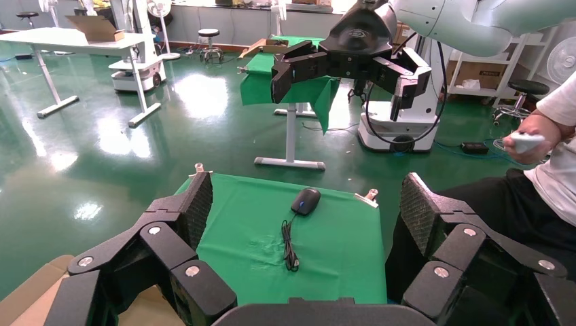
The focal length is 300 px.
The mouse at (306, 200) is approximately 0.062 m in width.
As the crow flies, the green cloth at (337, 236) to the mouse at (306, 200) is 0.135 m.
